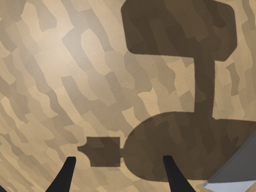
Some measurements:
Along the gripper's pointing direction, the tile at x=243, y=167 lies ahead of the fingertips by 0.7 cm.
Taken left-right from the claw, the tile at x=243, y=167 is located 13.8 cm to the right.
